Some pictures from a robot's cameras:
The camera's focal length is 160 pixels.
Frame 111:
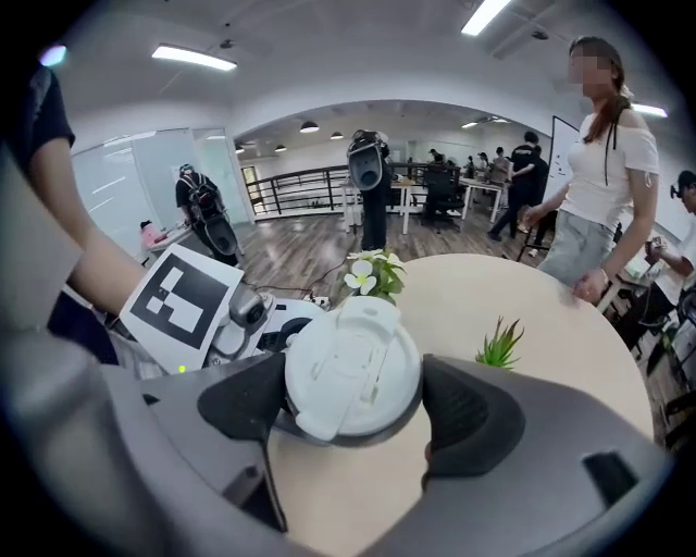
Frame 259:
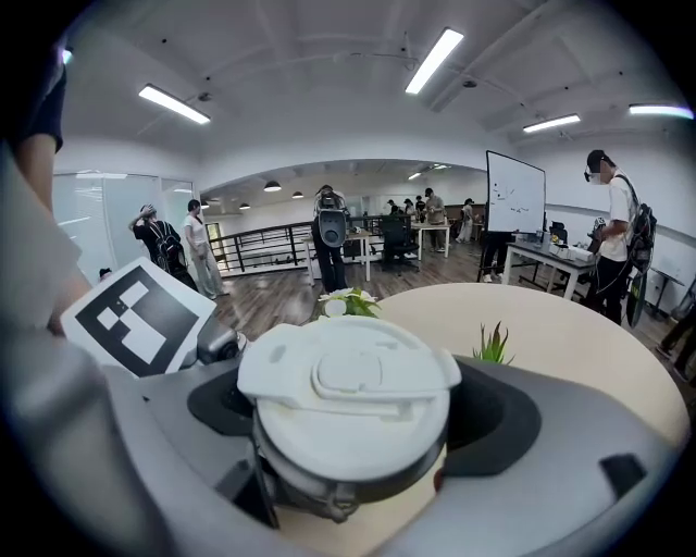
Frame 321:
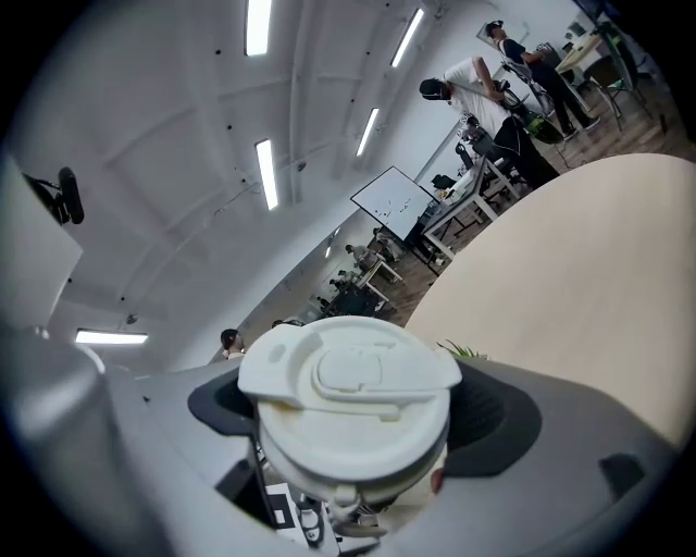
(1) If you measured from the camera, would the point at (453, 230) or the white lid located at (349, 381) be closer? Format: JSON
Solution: {"value": "white lid located at (349, 381)"}
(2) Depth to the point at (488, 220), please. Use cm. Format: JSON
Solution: {"value_cm": 189.8}
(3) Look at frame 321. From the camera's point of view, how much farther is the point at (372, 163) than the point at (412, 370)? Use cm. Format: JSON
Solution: {"value_cm": 440.3}
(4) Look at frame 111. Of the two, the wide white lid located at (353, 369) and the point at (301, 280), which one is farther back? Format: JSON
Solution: {"value": "point at (301, 280)"}
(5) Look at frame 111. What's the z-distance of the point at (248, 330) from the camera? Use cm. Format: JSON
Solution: {"value_cm": 10.5}
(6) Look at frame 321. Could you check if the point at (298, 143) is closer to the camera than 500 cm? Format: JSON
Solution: {"value": true}
